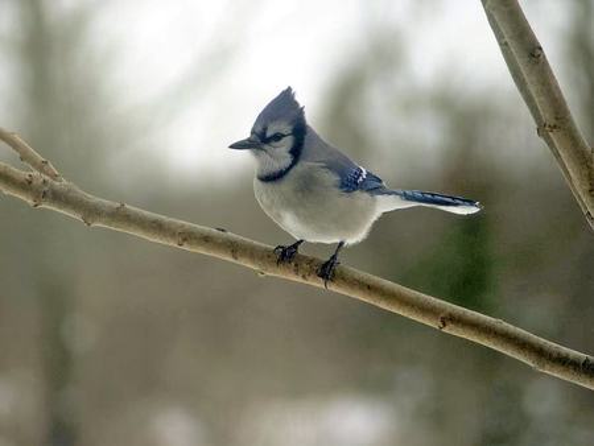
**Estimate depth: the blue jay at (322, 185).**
Somewhere near 117.3 centimeters.

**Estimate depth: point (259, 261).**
Somewhere near 101.6 centimeters.

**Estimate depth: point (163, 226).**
Somewhere near 101.0 centimeters.

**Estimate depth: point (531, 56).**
Somewhere near 84.6 centimeters.

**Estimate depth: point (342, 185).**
Somewhere near 118.8 centimeters.

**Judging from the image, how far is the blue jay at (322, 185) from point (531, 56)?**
36.5 centimeters or so.

